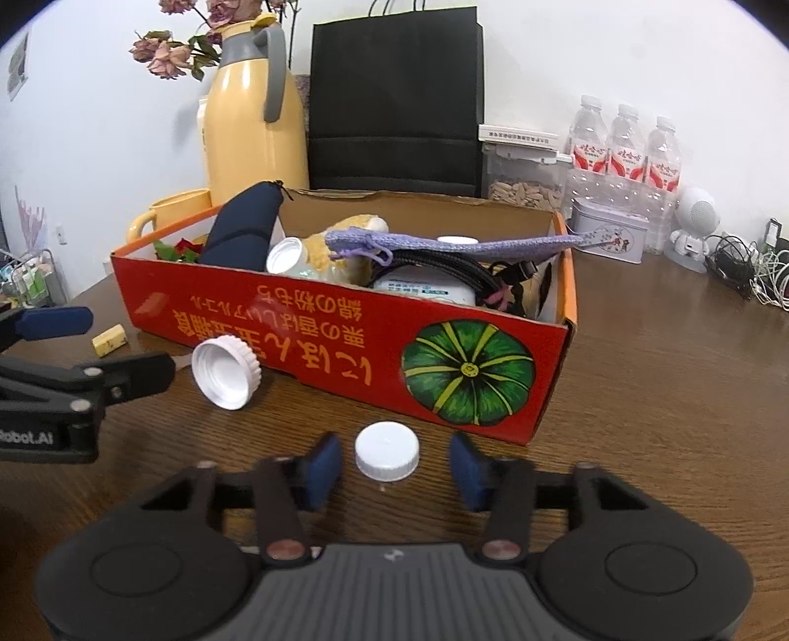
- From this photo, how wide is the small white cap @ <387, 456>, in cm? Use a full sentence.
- The width across the small white cap @ <387, 456> works out to 2.9 centimeters.
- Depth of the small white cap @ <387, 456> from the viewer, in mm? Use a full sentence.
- The range from the camera to the small white cap @ <387, 456> is 158 millimeters.
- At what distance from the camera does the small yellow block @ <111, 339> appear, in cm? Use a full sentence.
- Measured from the camera, the small yellow block @ <111, 339> is 23.8 centimeters away.
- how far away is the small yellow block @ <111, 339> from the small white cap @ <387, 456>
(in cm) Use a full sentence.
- distance from the small white cap @ <387, 456> to the small yellow block @ <111, 339> is roughly 25.3 centimeters
